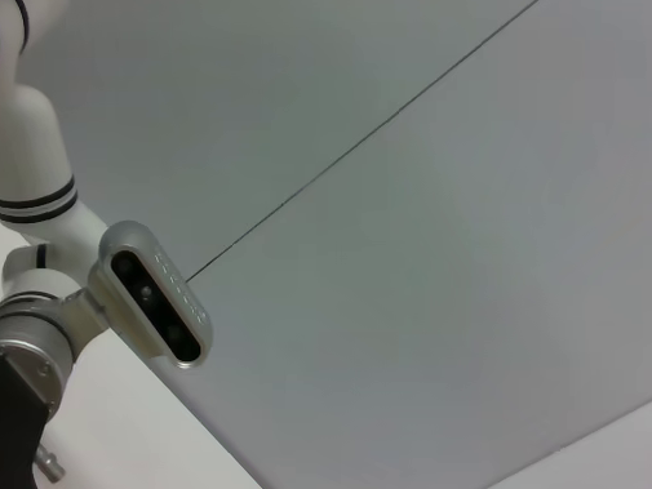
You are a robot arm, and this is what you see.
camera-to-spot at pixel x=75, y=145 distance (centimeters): 80
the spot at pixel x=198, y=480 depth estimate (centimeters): 82
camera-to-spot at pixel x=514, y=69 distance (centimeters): 71
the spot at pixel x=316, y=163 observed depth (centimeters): 77
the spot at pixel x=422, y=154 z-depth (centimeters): 75
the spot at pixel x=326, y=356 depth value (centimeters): 85
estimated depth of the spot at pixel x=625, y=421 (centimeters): 83
